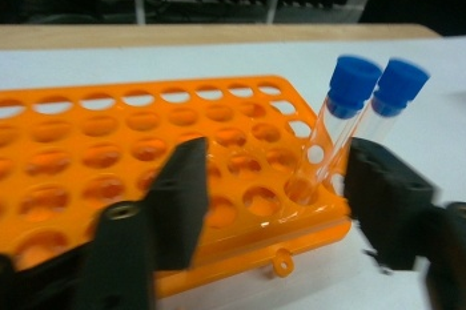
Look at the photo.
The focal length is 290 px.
Give me a length estimate for the blue cap at (357, 73). (in cm) close to 2.2 cm
gripper aperture needed for the blue cap at (357, 73)? (in cm) About 1.4 cm.
